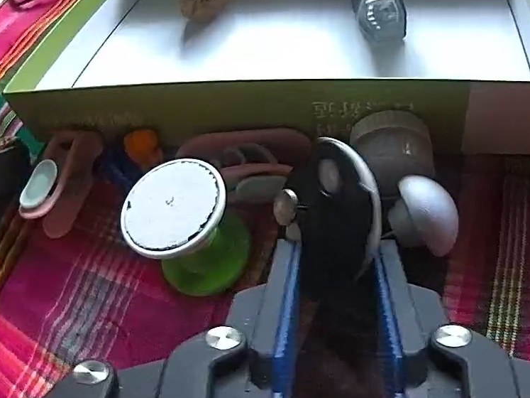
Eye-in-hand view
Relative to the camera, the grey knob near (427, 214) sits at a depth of 11.8cm.
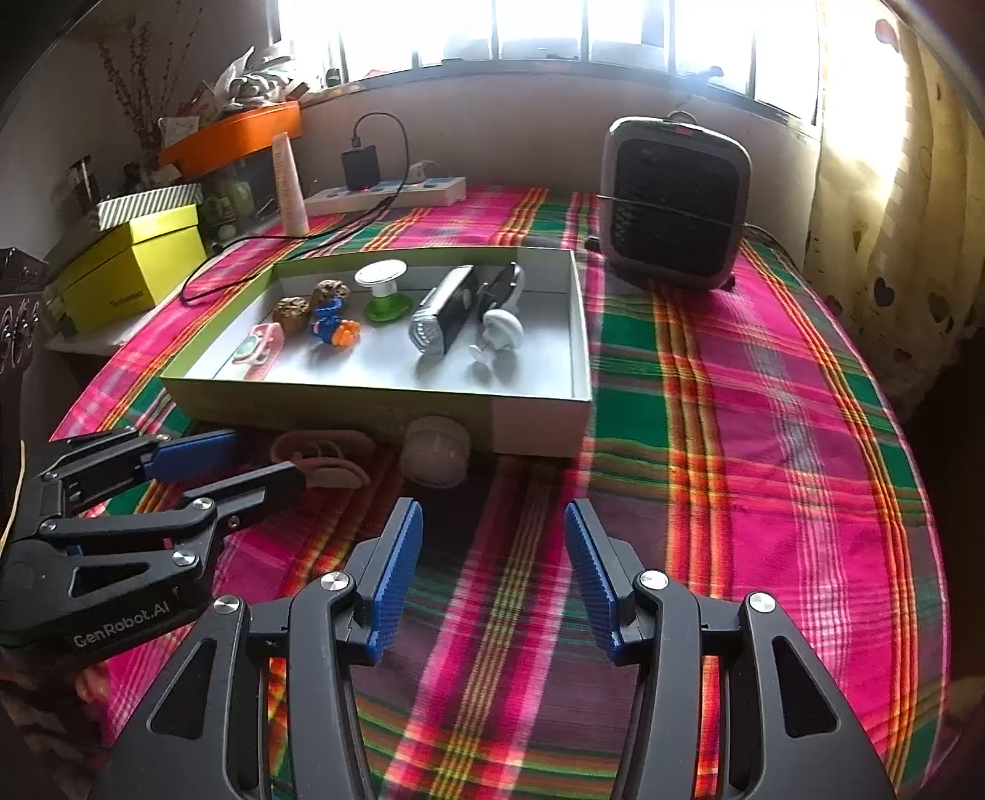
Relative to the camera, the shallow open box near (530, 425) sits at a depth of 14.9cm.
